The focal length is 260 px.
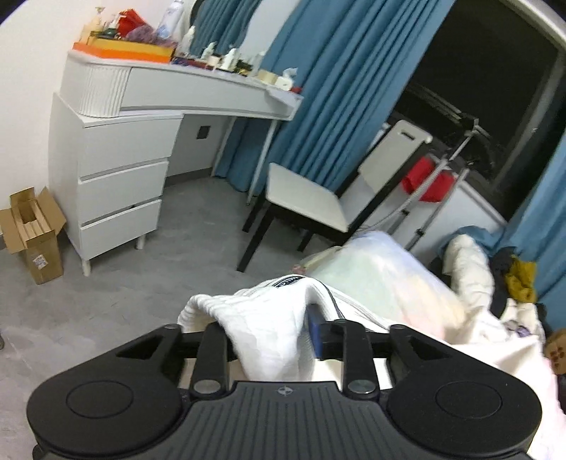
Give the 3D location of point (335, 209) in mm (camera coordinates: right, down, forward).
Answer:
(271, -174, 1252)

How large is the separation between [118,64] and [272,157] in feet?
4.054

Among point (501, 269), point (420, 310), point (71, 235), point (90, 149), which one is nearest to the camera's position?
point (420, 310)

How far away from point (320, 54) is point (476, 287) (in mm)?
1553

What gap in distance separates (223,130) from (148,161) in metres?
0.957

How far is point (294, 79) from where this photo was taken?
1406 mm

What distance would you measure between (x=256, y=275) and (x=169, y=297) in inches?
18.36

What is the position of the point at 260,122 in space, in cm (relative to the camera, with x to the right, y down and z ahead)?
(-12.7, -80.4, 159.7)

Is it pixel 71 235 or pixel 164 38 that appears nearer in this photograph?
pixel 164 38

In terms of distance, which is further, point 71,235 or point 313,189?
point 313,189

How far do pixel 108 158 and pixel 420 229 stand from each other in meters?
1.348

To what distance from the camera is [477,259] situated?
1.009 m

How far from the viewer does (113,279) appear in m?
0.957

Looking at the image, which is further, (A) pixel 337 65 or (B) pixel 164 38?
(A) pixel 337 65

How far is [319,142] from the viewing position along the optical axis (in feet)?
4.928

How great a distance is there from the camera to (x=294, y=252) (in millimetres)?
1612

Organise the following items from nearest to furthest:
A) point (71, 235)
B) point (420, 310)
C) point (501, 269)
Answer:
point (420, 310) < point (71, 235) < point (501, 269)

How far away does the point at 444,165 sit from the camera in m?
1.035

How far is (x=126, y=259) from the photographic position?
3.471 ft

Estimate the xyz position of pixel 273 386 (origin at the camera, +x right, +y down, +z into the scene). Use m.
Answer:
(-0.001, 0.037, 0.062)

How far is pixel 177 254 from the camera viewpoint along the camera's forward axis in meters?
1.211

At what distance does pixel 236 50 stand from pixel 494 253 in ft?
5.534

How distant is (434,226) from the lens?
1382 millimetres
